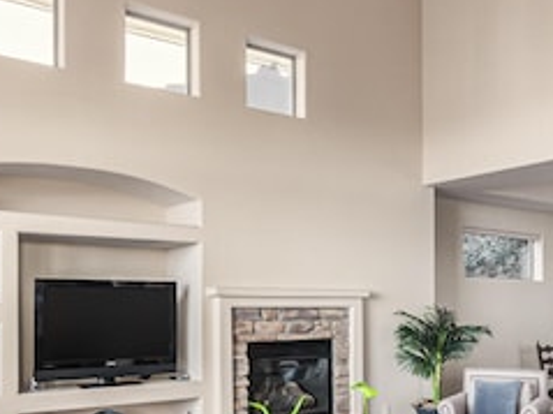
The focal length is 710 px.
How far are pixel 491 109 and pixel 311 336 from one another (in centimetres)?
269

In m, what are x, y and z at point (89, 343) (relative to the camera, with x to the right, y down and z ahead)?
(-1.39, 1.04, 5.32)

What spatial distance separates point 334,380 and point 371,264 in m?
1.19

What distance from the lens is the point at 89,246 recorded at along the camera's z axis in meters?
5.75

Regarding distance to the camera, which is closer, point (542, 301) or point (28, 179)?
point (28, 179)

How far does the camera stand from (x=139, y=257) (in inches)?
235

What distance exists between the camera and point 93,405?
17.2 feet

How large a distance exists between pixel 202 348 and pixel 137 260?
2.99ft

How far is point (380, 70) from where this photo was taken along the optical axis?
714cm

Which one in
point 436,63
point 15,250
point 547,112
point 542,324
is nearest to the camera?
point 15,250

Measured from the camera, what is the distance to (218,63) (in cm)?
618

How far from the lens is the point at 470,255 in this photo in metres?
8.55

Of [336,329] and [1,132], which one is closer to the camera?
[1,132]

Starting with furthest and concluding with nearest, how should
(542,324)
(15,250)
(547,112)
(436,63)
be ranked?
(542,324), (436,63), (547,112), (15,250)

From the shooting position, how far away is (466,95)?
6.94 meters

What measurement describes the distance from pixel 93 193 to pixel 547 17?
4.12 metres

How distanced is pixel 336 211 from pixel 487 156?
1.50m

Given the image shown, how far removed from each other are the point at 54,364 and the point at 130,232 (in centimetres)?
113

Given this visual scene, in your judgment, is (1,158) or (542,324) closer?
(1,158)

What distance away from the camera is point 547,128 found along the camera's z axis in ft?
20.0

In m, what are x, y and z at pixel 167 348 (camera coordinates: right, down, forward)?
(-0.86, 1.14, 5.62)

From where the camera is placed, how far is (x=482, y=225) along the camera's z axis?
861 centimetres

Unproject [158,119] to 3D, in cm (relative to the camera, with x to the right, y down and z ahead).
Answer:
(-90, -65, 580)
